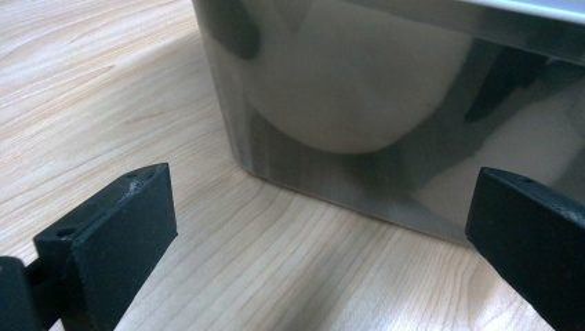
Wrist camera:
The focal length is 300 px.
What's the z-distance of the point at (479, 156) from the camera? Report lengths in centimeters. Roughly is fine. approximately 10 centimeters
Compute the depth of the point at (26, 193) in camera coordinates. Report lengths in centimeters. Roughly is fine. approximately 16 centimeters
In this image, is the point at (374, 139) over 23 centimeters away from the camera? no
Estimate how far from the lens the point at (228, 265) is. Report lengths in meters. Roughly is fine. approximately 0.15 meters
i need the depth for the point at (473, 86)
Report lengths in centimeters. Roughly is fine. approximately 10 centimeters
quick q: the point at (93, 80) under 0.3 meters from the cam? yes
